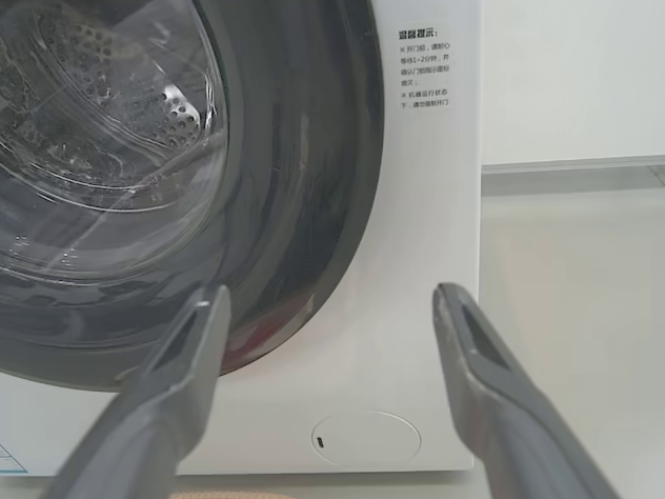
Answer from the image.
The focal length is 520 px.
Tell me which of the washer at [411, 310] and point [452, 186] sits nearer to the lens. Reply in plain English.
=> That's point [452, 186].
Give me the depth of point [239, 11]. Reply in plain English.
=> I'd say 29.7 centimetres.
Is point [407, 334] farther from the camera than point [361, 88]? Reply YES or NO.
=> YES
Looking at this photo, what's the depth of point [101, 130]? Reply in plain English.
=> About 42.0 centimetres from the camera.
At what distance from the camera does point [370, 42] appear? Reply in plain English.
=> Estimated at 29.0 centimetres.
